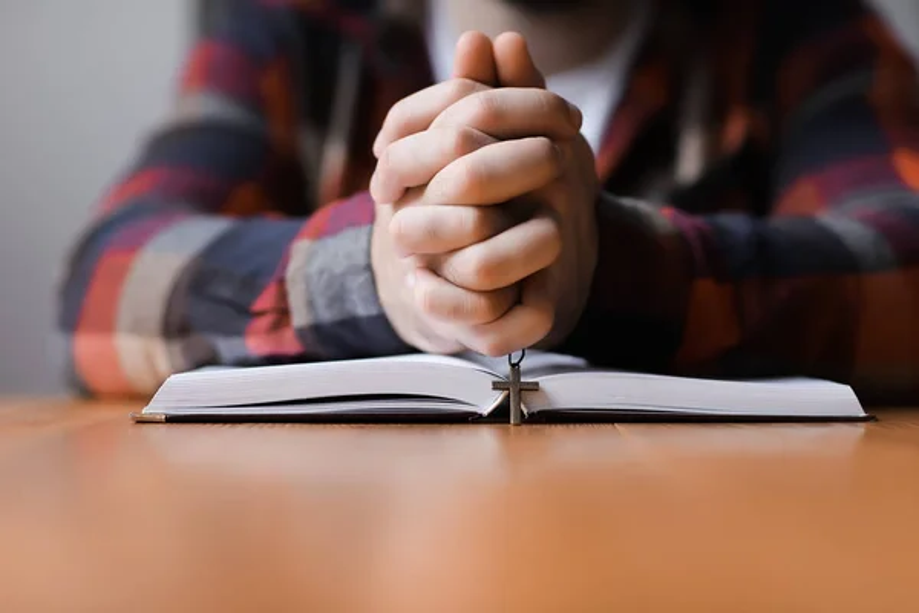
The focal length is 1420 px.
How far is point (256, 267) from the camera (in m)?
0.674
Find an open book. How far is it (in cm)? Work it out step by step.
Pixel: (478, 396)
Edges: (160, 390), (858, 402)
Span in pixels = √((858 − 160)² + (402 − 390)²) = 698 px
Actual span ≈ 27.5 cm
Depth = focal length × actual span ÷ span in pixels = 1420 × 27.5 ÷ 698 = 55.9 cm
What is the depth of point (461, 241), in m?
0.536
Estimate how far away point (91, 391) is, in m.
0.734
